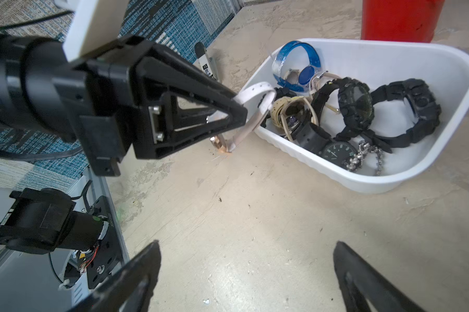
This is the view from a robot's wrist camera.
Prompt: distance left right from fingers to the storage box at <379, 63>? Use cm. No need to be exact.
Response: right by 17 centimetres

Prompt: Is the black watch at <315, 140> less than 7.3 centimetres from where the fingers end?
Response: no

Prompt: how far forward must the claw go to be level with the storage box at <379, 63>
Use cm. No need to be exact.
Response: 19 centimetres

